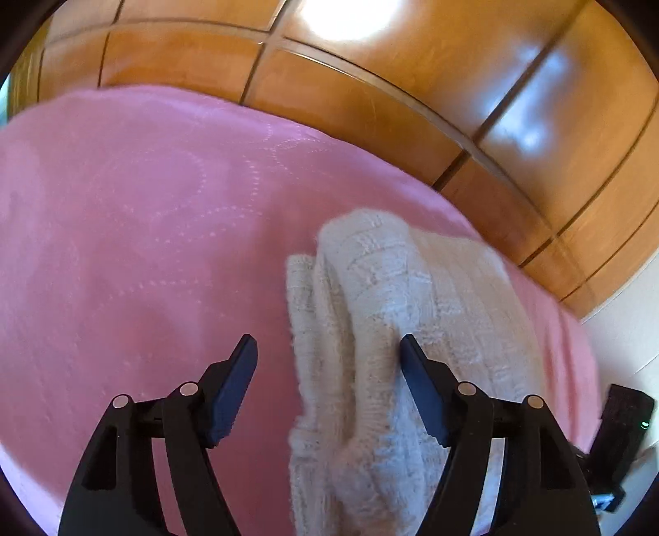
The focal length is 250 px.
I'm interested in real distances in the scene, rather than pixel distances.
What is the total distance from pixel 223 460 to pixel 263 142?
33.3cm

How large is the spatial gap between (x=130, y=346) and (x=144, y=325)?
1.7 centimetres

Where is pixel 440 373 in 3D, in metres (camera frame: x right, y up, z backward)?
(0.039, -0.036, -0.079)

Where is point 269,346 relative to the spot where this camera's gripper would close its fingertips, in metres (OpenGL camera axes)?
(-0.039, -0.014, -0.028)

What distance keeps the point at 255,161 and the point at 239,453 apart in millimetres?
277

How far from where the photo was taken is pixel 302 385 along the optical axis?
0.150m

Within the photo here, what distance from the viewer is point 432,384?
7.4 centimetres

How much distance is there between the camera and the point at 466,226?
0.432 meters

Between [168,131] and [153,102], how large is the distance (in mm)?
115

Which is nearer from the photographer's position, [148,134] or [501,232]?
[148,134]

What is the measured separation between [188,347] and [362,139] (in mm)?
402

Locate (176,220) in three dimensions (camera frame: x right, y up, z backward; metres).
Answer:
(-0.126, 0.043, -0.177)

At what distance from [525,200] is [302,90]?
1.646 feet

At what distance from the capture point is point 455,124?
0.339 m

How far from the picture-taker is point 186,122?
253mm

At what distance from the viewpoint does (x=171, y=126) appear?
237mm

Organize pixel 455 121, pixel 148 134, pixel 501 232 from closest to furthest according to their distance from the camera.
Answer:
1. pixel 148 134
2. pixel 455 121
3. pixel 501 232

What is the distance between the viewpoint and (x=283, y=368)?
154mm

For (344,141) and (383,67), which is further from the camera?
(344,141)

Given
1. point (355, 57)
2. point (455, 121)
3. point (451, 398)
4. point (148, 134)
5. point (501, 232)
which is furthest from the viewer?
point (501, 232)

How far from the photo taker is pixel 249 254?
192 mm

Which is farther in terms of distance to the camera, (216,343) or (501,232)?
(501,232)

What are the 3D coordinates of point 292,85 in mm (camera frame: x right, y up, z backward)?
(-60, 302, -323)

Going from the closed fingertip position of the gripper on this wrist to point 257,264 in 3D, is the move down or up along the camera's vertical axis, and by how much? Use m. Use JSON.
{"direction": "up", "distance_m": 0.041}

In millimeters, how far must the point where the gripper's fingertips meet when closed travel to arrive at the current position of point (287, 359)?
46

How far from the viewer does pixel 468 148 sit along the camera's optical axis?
36.7 cm

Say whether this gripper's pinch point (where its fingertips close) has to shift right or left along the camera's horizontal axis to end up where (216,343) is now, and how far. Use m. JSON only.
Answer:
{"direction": "left", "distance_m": 0.071}
